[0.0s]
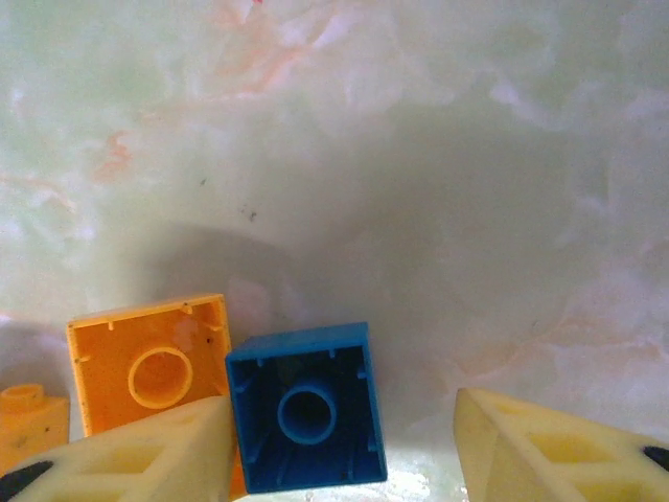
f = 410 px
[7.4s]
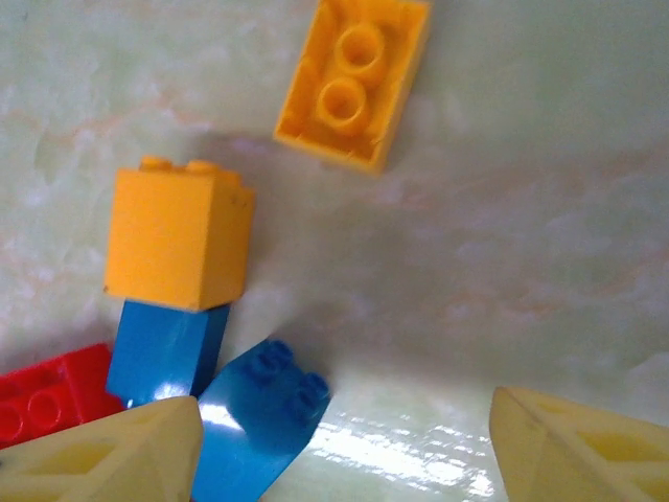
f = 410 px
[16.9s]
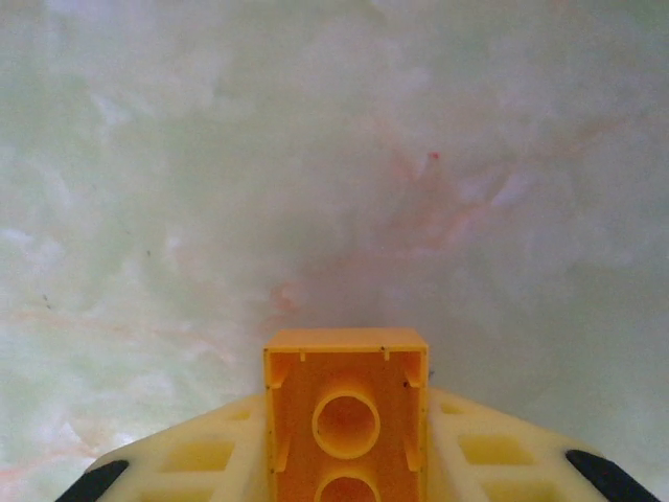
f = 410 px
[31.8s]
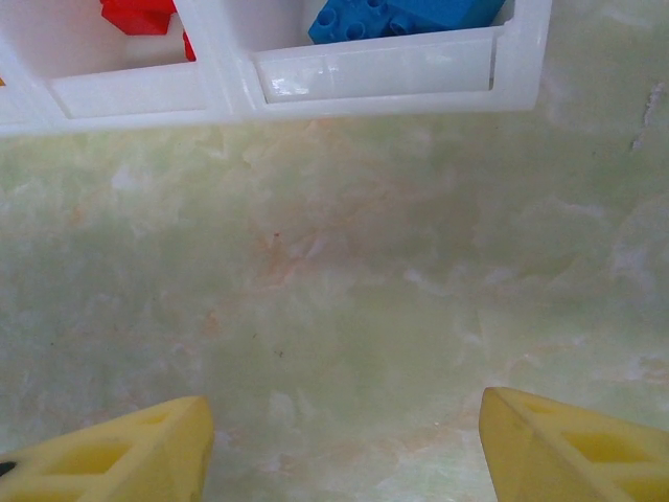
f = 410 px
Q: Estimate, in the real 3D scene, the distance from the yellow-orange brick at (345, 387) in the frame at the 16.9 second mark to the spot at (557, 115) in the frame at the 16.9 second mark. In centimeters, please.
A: 9.0 cm
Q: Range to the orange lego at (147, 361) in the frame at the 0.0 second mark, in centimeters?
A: 9.9 cm
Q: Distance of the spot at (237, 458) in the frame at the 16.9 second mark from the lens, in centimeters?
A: 6.4 cm
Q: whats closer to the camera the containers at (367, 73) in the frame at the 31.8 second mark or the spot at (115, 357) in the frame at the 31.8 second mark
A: The containers at (367, 73) in the frame at the 31.8 second mark
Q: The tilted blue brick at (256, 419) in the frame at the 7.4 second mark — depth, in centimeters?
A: 11.9 cm
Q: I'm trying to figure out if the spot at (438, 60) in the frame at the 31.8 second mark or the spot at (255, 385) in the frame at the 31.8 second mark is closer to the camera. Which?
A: The spot at (438, 60) in the frame at the 31.8 second mark
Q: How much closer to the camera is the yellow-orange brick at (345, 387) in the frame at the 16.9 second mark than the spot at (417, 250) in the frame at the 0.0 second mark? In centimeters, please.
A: 2.9 cm
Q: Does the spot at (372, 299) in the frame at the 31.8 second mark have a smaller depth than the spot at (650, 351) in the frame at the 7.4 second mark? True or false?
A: False
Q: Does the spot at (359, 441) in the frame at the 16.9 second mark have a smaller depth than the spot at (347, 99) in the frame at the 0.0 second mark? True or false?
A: True
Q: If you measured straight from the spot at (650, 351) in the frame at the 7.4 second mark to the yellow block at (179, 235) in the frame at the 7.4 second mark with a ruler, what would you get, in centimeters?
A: 14.6 cm
